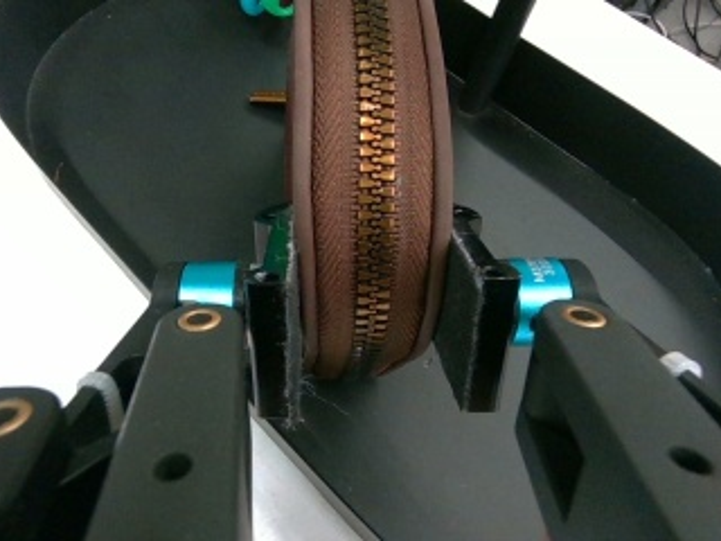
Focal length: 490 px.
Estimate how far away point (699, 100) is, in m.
0.236
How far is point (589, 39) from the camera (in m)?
0.250
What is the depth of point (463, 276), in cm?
8.9
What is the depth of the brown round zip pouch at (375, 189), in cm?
9.3
